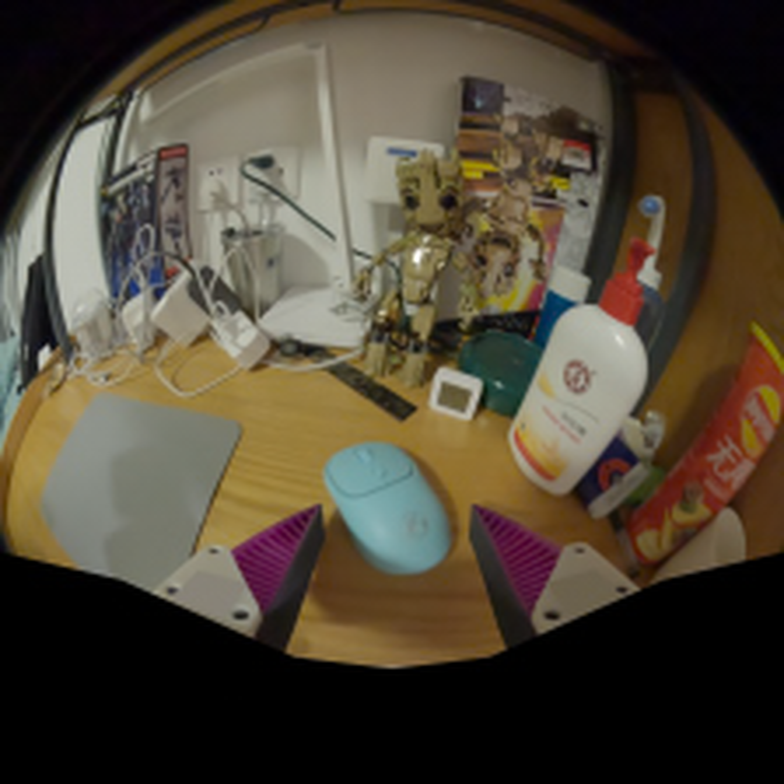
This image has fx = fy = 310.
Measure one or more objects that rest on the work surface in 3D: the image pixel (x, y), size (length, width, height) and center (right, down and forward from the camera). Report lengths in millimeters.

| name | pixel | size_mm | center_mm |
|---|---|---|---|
| blue computer mouse | [383, 498] | [98, 58, 32] | [-4, 78, 192] |

